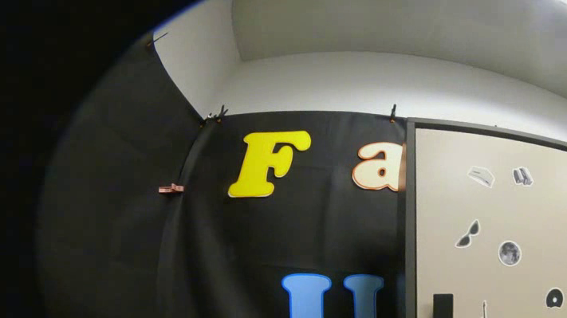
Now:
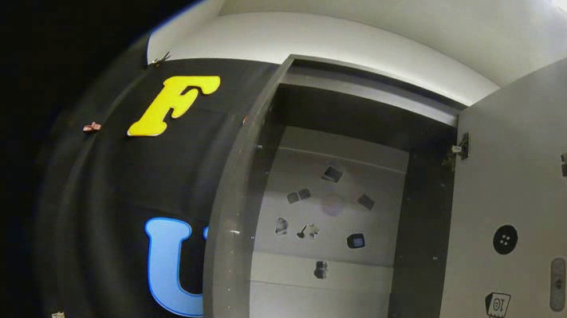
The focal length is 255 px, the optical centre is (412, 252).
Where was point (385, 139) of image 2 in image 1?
hidden
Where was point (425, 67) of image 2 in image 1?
[487, 92]
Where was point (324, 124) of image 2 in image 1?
hidden
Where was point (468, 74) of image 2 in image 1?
[525, 90]
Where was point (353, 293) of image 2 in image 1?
out of view
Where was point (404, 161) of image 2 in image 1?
hidden
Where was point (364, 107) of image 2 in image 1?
hidden
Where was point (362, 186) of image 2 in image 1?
hidden
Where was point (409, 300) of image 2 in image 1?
out of view
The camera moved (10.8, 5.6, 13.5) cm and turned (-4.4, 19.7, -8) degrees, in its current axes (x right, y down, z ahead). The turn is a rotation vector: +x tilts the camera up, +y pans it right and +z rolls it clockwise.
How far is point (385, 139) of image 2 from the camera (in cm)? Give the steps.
In image 1: hidden, so can't triangulate
Depth ≈ 60.5 cm
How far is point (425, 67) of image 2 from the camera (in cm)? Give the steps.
In image 1: (487, 92)
Lens distortion: too large to triangulate
Depth ≈ 106.1 cm
